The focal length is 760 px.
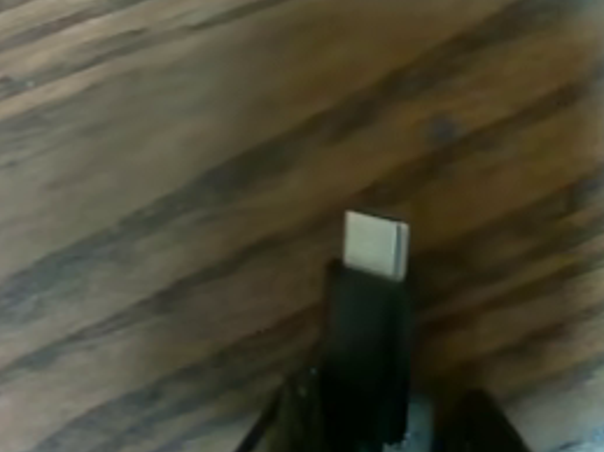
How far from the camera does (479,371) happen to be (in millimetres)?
97

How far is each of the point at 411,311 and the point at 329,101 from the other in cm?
2.8

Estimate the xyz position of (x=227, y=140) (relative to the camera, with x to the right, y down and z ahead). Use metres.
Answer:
(-0.009, -0.011, 0.096)

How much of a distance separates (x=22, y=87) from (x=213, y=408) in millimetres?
48

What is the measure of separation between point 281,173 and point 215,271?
0.051 ft

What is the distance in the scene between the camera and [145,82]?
9.6 centimetres

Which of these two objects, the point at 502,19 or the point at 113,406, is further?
the point at 113,406

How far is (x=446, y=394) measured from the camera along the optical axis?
0.324ft

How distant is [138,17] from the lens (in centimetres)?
9.4

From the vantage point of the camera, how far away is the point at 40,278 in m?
0.105

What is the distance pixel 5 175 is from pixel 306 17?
4.4 centimetres

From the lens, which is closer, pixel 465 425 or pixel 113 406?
pixel 465 425

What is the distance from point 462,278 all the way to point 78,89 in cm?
5.4

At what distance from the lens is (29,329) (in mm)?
108

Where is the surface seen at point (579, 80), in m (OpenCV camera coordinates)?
(0.033, -0.017, 0.085)

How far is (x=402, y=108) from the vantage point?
0.090m

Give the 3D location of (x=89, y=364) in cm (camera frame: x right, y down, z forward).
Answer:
(-2.8, 1.8, 10.8)

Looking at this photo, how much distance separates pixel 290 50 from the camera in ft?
0.299

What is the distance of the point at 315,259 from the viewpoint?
0.097m

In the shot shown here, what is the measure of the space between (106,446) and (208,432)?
0.048ft
